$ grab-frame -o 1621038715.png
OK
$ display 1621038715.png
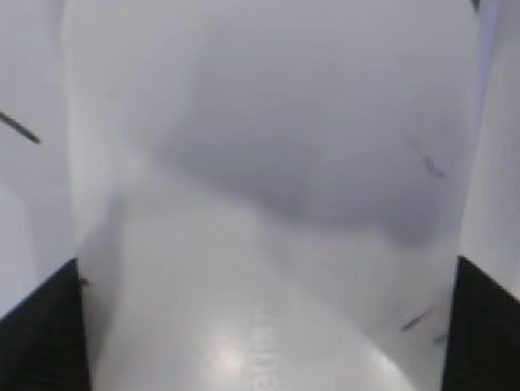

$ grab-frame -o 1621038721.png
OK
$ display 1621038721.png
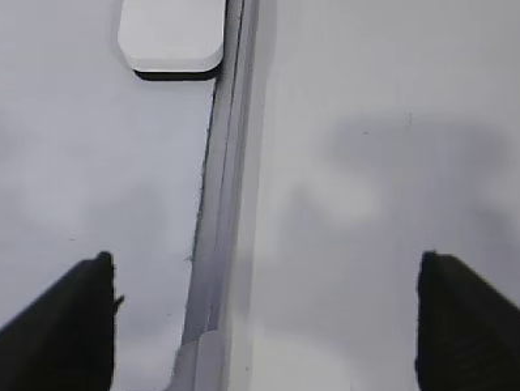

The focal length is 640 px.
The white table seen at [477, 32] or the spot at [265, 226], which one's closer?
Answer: the spot at [265, 226]
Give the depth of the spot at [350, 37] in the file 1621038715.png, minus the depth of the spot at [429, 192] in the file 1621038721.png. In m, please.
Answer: -0.260 m
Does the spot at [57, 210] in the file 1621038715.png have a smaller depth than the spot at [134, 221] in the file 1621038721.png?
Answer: yep
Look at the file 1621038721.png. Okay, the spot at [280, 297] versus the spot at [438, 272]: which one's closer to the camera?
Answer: the spot at [438, 272]
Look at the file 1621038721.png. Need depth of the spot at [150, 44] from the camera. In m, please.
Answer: 0.361 m
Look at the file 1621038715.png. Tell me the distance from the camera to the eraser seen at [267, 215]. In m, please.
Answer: 0.101 m
